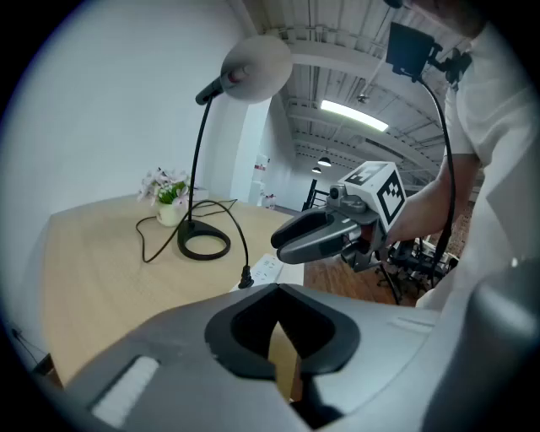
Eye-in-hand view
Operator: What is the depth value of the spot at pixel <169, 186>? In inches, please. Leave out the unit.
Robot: 11.9
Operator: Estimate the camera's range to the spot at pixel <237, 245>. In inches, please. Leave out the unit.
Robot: 14.6
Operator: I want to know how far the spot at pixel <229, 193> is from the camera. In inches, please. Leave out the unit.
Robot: 45.1
